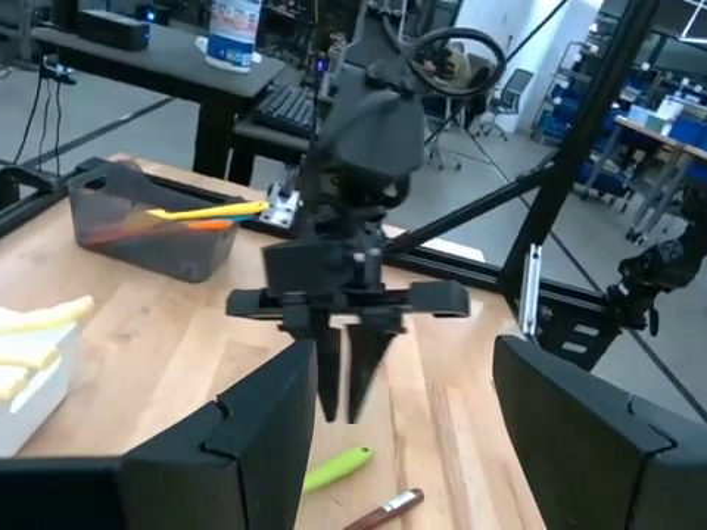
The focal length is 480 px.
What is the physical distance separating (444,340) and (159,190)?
453 millimetres

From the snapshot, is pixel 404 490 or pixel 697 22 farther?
pixel 697 22

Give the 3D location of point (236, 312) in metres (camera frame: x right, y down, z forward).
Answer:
(-0.087, 0.036, 0.357)

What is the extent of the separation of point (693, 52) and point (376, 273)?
5904 mm

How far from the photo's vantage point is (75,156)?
9.067 ft

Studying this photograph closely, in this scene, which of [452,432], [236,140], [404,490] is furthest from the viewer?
[236,140]

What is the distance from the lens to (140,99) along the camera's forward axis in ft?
13.06

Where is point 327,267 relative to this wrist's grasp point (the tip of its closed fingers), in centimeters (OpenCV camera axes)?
(-2.7, -1.9, 18.1)

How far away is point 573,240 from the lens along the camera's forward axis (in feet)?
12.78

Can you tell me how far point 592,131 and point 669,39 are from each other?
5.42m

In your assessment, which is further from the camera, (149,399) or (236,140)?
(236,140)

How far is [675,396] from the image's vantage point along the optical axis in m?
2.22

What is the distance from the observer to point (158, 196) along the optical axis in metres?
0.68

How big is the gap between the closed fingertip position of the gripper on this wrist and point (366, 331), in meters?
0.22

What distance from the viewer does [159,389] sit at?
44.2cm

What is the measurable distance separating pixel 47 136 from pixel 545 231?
10.301 feet

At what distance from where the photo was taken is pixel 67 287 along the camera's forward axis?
20.82 inches

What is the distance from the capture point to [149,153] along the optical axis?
3115 millimetres

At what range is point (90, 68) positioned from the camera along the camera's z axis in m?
1.00

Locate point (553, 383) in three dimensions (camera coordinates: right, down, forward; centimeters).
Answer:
(3.3, 2.0, 7.8)

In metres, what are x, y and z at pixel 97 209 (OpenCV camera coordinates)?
(-0.309, -0.067, 0.577)

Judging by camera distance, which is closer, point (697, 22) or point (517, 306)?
point (517, 306)

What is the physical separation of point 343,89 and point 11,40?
465.5 centimetres

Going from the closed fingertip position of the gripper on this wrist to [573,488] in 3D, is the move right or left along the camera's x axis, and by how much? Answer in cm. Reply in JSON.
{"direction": "right", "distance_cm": 2.3}

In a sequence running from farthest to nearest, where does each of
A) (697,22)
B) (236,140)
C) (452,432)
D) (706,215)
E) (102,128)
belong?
1. (697,22)
2. (102,128)
3. (236,140)
4. (706,215)
5. (452,432)

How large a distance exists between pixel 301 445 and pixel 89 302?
0.35m

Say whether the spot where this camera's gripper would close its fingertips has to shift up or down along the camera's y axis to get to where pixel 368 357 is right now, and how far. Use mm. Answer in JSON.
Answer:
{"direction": "down", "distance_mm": 44}
